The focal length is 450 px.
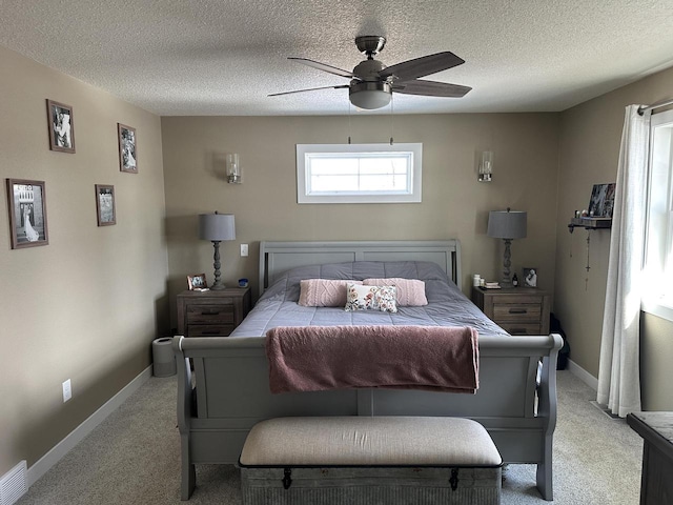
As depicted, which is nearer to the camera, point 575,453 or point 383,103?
point 383,103

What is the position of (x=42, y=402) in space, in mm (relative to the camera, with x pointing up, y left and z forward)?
(-899, 1763, 2717)

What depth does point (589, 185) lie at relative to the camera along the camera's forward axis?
13.0 ft

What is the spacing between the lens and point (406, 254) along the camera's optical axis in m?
4.58

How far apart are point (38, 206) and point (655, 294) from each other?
409 centimetres

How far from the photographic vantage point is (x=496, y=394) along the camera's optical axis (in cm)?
233

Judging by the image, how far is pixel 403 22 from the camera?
2.19 m

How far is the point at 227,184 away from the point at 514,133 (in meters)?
2.94

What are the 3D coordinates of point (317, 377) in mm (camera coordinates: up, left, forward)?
(-615, 96, 2236)

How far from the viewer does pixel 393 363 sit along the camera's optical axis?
2225 millimetres

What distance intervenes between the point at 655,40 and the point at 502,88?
46.5 inches

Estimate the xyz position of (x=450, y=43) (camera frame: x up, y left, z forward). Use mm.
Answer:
(1149, -628, 2494)

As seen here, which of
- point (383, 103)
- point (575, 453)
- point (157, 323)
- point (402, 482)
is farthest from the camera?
point (157, 323)

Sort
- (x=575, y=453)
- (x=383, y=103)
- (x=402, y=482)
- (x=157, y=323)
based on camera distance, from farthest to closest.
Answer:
(x=157, y=323), (x=575, y=453), (x=383, y=103), (x=402, y=482)

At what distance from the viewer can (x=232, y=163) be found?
14.8 feet

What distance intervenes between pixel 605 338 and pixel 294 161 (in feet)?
10.3

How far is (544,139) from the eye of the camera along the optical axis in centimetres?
452

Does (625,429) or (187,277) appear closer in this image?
(625,429)

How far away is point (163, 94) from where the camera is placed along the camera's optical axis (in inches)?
142

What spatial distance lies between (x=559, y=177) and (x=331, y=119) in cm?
236

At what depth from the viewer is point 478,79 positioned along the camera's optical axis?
10.7ft

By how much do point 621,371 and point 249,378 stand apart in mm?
2591
